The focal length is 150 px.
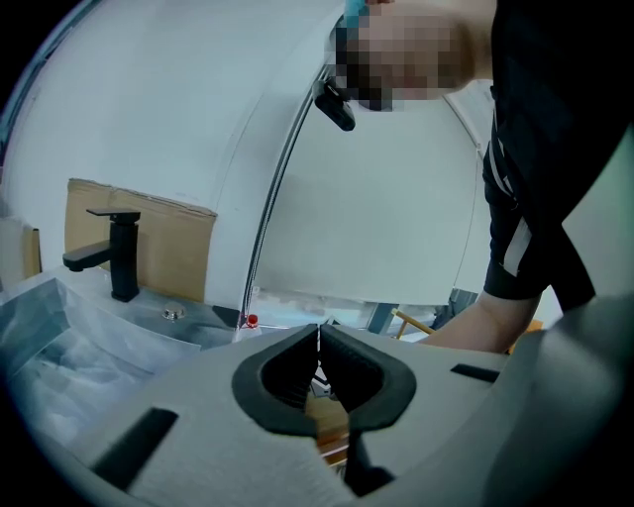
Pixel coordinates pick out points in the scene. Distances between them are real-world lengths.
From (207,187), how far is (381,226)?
2.341 ft

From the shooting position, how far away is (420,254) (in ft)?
2.846

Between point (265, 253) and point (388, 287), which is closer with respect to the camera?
point (265, 253)

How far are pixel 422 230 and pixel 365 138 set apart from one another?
2.108 feet

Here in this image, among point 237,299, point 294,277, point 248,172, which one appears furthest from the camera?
point 294,277

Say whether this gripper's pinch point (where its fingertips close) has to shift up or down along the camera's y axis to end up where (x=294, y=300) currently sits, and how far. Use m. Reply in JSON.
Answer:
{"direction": "down", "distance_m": 0.256}

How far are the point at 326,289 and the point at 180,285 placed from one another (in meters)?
0.540

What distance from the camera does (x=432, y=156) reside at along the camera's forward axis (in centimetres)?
77.9

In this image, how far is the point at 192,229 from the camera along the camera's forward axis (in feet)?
0.863

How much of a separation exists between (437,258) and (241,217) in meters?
1.267

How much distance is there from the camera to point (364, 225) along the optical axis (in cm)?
67.1

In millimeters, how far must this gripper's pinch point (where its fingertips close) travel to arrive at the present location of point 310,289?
543

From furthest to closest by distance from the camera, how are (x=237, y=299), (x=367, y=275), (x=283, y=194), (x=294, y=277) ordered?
(x=367, y=275)
(x=294, y=277)
(x=283, y=194)
(x=237, y=299)

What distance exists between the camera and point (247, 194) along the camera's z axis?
301mm

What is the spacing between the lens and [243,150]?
277 mm

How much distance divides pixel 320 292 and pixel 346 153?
0.625m

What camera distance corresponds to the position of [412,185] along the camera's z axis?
0.743 m

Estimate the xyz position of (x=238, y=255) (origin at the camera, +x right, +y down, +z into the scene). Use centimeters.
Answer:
(-18.2, 0.8, 32.2)

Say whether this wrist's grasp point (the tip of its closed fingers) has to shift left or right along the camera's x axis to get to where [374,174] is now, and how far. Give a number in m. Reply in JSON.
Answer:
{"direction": "right", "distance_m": 0.267}

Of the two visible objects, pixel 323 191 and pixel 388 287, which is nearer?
pixel 323 191

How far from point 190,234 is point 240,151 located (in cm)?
21.2

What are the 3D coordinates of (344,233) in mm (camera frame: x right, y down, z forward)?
(117, -85, 644)

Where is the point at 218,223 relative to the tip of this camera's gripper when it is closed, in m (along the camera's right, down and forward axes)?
(-0.225, -0.118, 0.182)

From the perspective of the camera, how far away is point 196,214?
10.25 inches

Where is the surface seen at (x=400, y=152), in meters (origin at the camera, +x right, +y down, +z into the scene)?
(0.461, -0.559, 0.677)

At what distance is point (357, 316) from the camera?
114.0 centimetres
